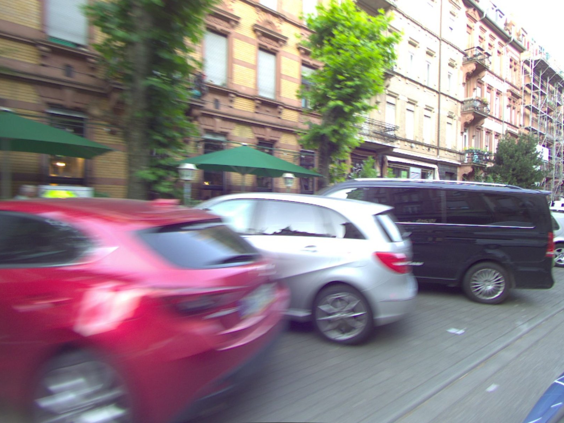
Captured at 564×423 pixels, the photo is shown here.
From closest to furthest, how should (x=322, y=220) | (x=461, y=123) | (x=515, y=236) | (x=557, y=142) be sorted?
(x=322, y=220), (x=515, y=236), (x=461, y=123), (x=557, y=142)

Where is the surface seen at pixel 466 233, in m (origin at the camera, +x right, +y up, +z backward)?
(2.92, -0.34, -5.50)

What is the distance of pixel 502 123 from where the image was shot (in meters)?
30.3

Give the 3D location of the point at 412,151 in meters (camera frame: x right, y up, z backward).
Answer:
(7.85, 3.45, -20.91)

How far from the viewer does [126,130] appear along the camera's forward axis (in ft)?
26.9

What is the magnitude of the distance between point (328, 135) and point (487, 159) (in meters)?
23.0

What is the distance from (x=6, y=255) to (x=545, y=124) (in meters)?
44.7

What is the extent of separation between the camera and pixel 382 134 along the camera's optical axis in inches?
761

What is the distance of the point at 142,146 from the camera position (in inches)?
334

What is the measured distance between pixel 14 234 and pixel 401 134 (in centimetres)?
2076

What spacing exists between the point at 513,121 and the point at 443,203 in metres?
32.7

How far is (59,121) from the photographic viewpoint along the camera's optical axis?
408 inches

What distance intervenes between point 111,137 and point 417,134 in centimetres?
1784

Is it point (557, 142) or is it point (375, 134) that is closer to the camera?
point (375, 134)

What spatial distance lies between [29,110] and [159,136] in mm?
4311

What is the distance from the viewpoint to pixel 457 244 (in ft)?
18.4

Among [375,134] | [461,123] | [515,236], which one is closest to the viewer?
[515,236]

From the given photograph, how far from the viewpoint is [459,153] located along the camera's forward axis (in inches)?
994

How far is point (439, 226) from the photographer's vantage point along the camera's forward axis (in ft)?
18.4

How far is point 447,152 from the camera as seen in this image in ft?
79.0

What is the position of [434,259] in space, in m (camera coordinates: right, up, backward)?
(2.46, -0.75, -5.61)

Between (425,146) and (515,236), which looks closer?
(515,236)

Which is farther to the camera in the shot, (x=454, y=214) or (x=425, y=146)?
(x=425, y=146)
